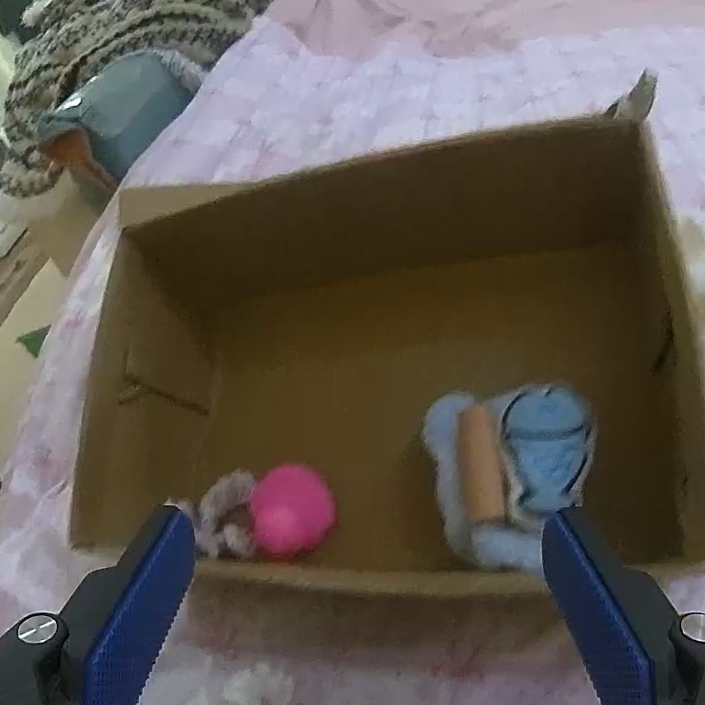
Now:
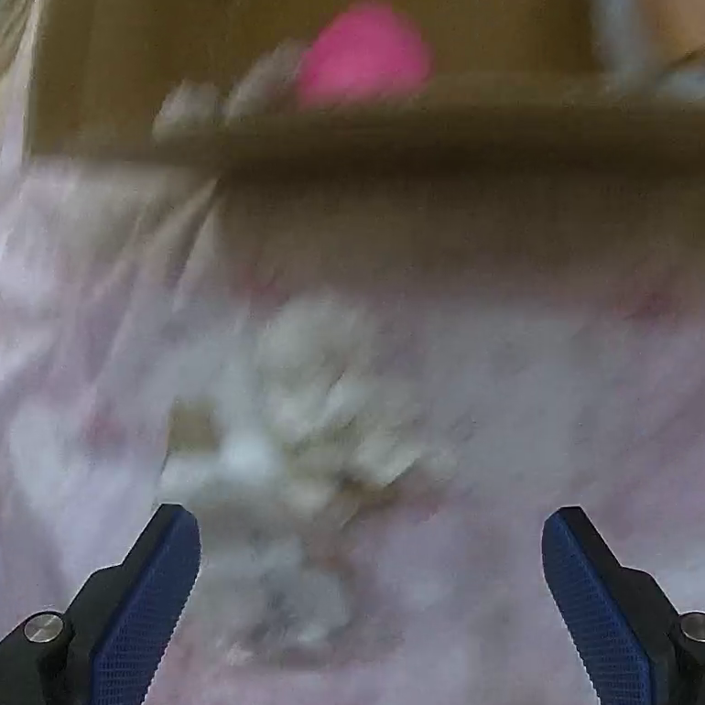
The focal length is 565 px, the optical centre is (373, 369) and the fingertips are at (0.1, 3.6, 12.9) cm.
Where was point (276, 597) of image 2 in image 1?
out of view
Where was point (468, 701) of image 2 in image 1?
out of view
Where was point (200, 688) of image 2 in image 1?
out of view
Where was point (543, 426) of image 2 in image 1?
out of view
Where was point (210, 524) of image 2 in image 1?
out of view
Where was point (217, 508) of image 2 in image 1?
out of view
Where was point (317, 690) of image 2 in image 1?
out of view
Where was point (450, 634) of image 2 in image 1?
out of view
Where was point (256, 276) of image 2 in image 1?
[218, 636]
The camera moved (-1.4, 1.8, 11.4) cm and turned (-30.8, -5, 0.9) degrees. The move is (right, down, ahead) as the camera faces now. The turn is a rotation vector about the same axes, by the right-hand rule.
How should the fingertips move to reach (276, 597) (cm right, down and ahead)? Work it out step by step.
Match in image 1: out of view, so can't triangulate
Depth by eye ≈ 14.7 cm
Right of the camera ≈ -2.7 cm
Down from the camera ≈ 6.4 cm
Offset = (right, down, depth) - fingertips = (-2.7, 6.4, 14.7) - (0.1, 3.6, 12.9) = (-2.8, 2.8, 1.8) cm
Would closing now pinch that exact spot? no
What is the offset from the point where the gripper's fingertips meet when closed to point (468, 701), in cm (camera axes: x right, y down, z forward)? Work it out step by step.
Match in image 1: out of view, so can't triangulate
Depth by eye ≈ 12.9 cm
Right of the camera ≈ 2.5 cm
Down from the camera ≈ 8.8 cm
Offset = (right, down, depth) - fingertips = (2.5, 8.8, 12.9) - (0.1, 3.6, 12.9) = (2.4, 5.2, 0.0) cm
Would closing now pinch that exact spot? no
